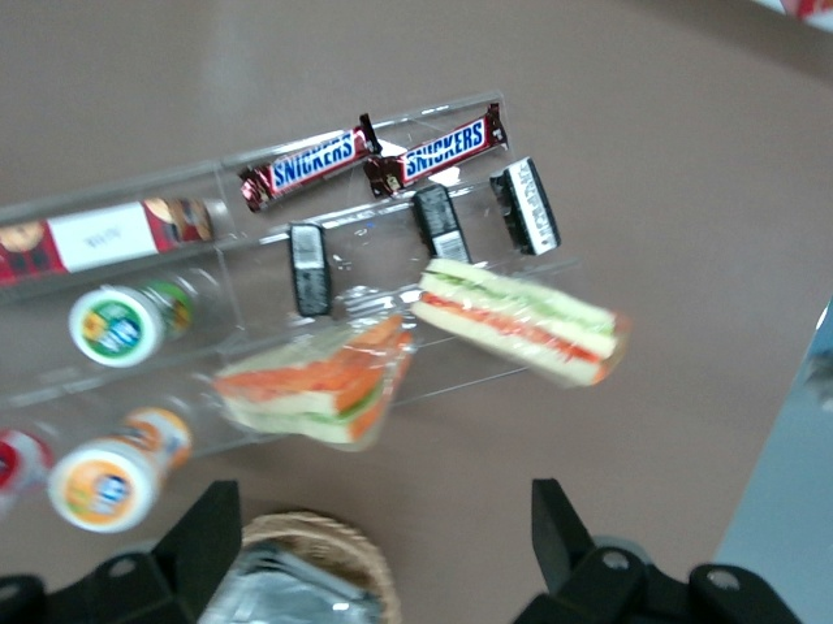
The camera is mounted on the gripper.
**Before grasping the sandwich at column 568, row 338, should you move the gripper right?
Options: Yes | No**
Yes

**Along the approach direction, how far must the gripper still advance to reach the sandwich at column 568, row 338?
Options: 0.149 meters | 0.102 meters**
0.149 meters

